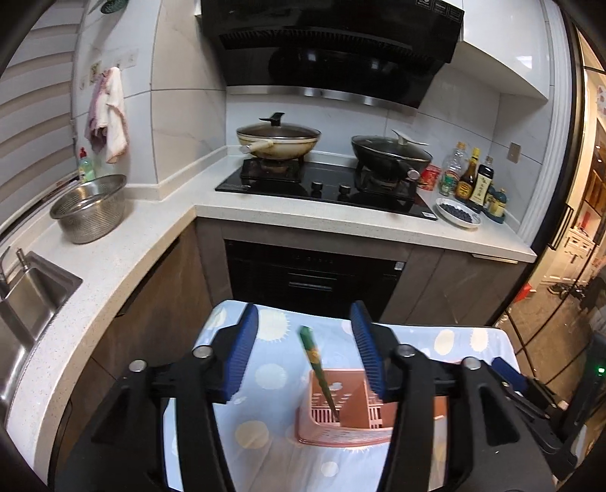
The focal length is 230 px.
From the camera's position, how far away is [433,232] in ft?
2.069

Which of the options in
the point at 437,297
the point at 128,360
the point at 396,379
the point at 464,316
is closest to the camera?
the point at 396,379

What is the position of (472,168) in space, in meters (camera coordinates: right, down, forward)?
(0.781, -0.357, 0.830)

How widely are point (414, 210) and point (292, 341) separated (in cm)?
60.7

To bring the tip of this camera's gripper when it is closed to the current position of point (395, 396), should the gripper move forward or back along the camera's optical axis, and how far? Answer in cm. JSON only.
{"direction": "back", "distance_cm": 7.0}

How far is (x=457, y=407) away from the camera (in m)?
0.049

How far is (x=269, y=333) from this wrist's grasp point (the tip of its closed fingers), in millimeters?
279

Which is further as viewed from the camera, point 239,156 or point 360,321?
point 239,156

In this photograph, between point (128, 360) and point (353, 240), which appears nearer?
point (128, 360)

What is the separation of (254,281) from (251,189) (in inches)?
12.70

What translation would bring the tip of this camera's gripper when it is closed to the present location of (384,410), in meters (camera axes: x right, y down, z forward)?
(0.117, 0.202, 0.128)

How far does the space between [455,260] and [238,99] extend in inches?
45.87

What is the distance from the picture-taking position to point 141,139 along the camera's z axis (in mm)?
527

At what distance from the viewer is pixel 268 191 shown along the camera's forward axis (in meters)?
0.730

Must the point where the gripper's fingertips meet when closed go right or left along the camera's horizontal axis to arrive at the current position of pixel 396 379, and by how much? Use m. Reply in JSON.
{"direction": "right", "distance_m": 0.032}

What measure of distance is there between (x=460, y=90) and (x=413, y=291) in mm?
1038

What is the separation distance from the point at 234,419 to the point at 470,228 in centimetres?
89.4

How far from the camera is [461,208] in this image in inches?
29.94

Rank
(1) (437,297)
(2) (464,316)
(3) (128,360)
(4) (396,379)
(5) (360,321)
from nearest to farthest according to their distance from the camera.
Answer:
1. (4) (396,379)
2. (5) (360,321)
3. (3) (128,360)
4. (1) (437,297)
5. (2) (464,316)

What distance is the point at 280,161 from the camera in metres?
0.869

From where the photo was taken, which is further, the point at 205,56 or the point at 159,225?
the point at 205,56

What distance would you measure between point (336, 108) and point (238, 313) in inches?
38.60

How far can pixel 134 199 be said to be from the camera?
63.3 centimetres

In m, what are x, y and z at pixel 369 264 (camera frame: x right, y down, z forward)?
(0.209, 0.060, 0.721)

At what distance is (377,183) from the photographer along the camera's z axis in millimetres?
847

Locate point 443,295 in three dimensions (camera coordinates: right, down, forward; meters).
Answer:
(0.538, 0.192, 0.768)

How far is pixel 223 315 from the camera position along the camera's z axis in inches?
15.52
